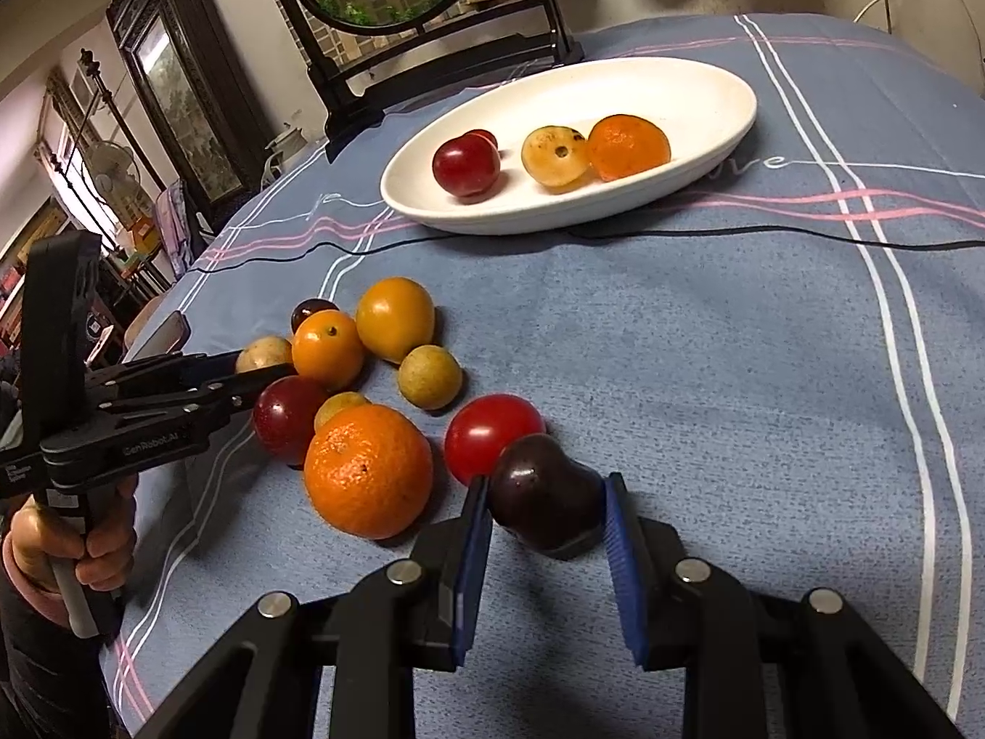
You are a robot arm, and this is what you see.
the white plate/the red fruit at (287,406) farther from lens ... white plate
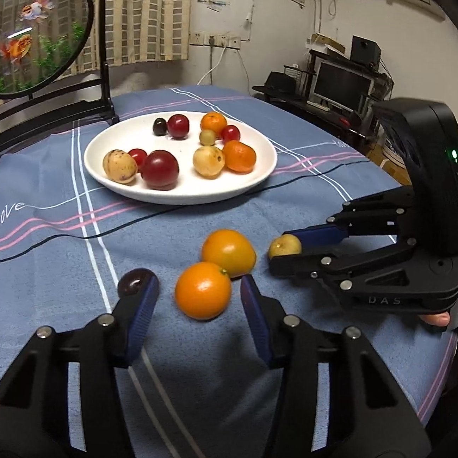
the white plate/the round orange citrus fruit at (240,155) farther from lens ... white plate
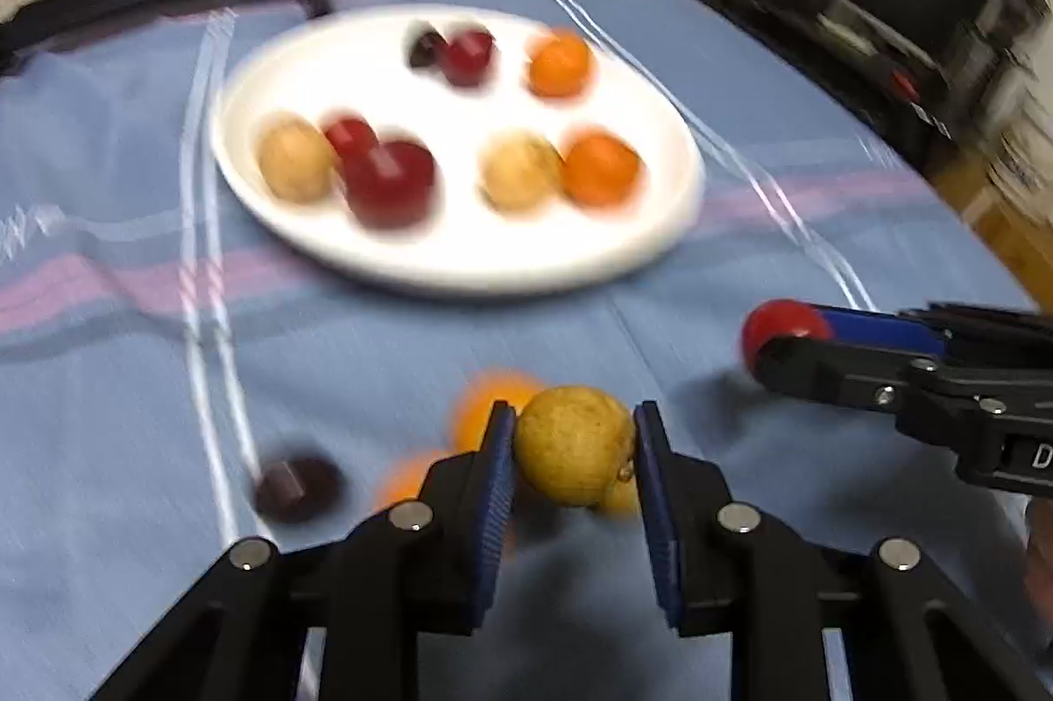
the orange at (598,163)/the oval white ceramic plate farther from lens ... oval white ceramic plate
